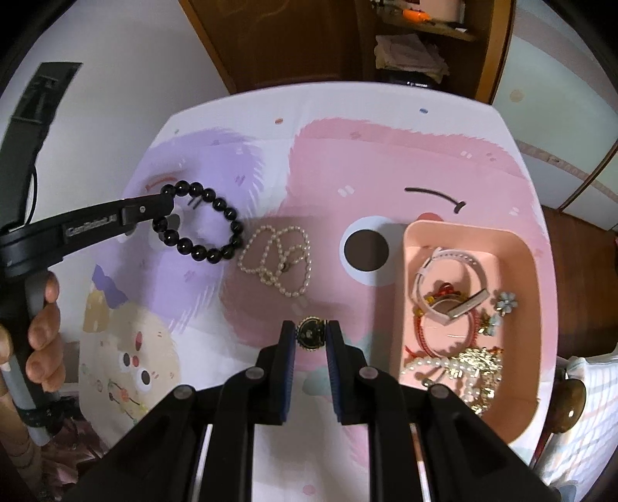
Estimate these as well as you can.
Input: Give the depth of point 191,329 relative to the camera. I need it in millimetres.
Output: 218
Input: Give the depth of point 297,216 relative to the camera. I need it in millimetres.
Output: 236
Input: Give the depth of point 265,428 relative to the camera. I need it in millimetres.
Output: 174
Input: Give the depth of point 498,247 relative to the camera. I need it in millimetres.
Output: 169
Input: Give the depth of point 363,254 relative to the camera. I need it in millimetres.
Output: 211
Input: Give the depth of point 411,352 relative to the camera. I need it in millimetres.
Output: 171
